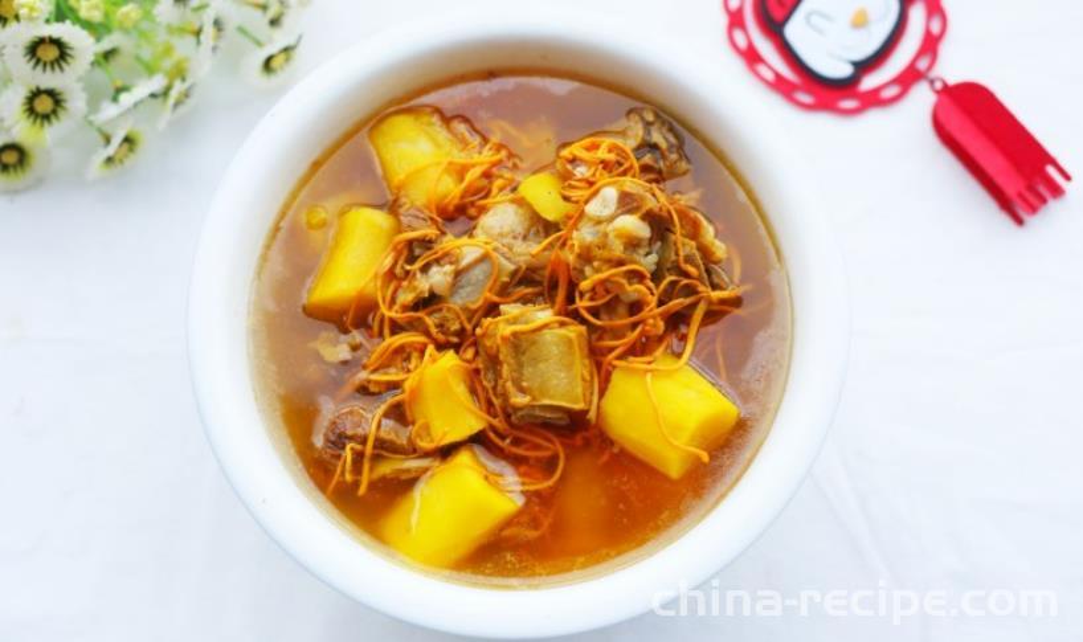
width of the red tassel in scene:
0.02 meters.
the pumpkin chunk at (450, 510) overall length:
0.04 meters.
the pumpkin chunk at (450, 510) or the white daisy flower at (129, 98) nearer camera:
The pumpkin chunk.
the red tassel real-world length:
0.05 meters.
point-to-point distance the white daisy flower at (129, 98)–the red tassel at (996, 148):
0.28 meters.
